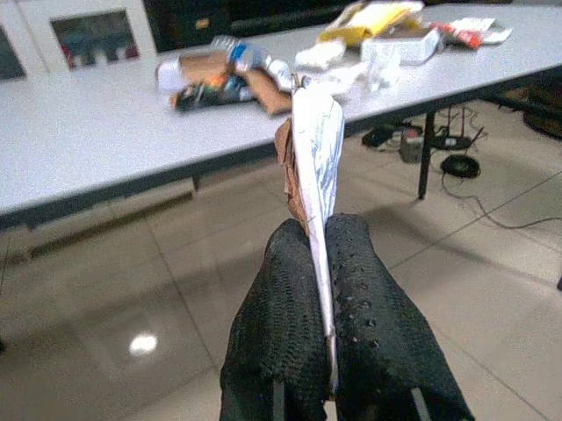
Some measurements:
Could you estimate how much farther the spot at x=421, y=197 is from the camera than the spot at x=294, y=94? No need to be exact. Around 1.34 metres
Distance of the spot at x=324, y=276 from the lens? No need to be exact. Around 0.07 metres
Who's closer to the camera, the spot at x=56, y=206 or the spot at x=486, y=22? The spot at x=56, y=206
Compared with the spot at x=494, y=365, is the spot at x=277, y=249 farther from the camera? No
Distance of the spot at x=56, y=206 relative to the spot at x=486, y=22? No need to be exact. Around 0.76 metres
